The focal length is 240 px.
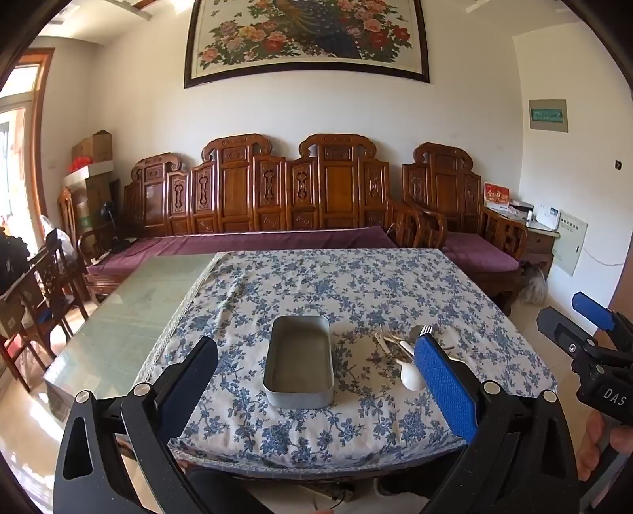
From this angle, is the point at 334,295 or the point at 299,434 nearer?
the point at 299,434

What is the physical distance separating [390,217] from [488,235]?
80.7 centimetres

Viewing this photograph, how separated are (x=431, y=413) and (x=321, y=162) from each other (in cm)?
152.9

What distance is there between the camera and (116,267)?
112.3 centimetres

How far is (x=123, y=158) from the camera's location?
1.437m

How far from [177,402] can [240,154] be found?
171.1cm

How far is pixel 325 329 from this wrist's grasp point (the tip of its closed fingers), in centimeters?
42.5

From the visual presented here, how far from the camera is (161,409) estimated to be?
0.200 feet

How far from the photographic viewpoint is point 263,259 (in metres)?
0.925

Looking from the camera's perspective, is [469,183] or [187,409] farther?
[469,183]

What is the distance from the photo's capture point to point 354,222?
1614mm

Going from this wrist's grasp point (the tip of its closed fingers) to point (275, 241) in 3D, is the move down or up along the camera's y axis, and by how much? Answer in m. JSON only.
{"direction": "up", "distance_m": 0.196}

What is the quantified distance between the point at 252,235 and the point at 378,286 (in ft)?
3.359

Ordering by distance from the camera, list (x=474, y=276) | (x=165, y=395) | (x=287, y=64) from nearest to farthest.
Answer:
(x=165, y=395) < (x=474, y=276) < (x=287, y=64)

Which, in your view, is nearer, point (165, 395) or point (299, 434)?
point (165, 395)

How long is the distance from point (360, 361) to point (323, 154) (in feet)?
4.601

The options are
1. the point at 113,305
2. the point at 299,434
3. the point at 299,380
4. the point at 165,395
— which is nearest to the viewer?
the point at 165,395

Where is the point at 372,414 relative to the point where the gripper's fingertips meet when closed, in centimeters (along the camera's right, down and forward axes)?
(9.9, 22.2, 23.6)

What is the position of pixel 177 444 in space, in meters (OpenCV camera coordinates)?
(-0.246, 0.311, 0.295)

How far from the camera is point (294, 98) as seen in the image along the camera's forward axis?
4.477 ft

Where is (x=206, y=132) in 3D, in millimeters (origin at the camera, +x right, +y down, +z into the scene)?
(-795, -995, 1437)

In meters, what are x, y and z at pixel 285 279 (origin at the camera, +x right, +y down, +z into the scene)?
(-0.103, 0.034, 0.799)

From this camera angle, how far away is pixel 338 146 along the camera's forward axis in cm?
148.3

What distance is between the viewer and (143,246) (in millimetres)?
1408

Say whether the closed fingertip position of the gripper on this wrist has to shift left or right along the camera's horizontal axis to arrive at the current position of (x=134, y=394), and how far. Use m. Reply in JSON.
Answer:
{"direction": "left", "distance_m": 0.066}

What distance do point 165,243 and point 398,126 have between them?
5.979ft

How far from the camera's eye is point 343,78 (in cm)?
129.6
